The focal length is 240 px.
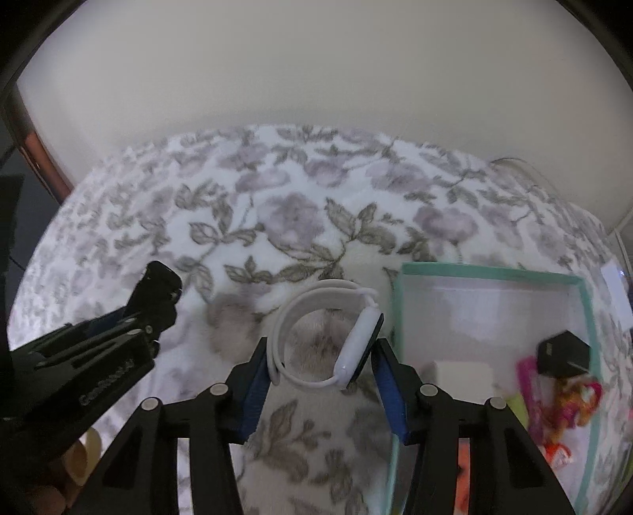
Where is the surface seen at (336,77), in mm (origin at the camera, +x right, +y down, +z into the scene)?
(22, -290, 261)

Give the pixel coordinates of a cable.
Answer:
(507, 158)

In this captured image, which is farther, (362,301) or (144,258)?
(144,258)

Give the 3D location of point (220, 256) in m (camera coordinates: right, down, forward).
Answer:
(-0.095, -0.021, 0.216)

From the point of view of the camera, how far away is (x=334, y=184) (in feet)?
0.819

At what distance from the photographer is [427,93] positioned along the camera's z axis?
0.242 meters

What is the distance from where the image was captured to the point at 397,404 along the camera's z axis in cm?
7.5

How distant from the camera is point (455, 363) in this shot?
0.396 feet

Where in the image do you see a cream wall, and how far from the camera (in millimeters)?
(317, 79), 270 millimeters

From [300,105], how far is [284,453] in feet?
1.424

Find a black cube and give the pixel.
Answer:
[563, 353]

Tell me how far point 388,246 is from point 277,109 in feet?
1.013

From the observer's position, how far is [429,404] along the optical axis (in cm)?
6.6

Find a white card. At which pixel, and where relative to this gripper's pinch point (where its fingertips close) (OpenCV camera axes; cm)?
(463, 380), offset (7.9, 2.1, -1.8)

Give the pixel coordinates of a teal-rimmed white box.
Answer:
[490, 301]

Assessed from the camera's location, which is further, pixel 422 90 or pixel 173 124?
pixel 173 124

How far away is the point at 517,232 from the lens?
0.686ft

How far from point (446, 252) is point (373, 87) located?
259 millimetres

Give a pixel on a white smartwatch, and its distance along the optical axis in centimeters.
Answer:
(328, 337), 17.6 centimeters

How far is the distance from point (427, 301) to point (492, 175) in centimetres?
23.5

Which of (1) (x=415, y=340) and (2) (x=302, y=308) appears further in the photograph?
(1) (x=415, y=340)

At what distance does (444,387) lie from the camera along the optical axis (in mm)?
110

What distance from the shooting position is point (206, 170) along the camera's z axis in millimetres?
288
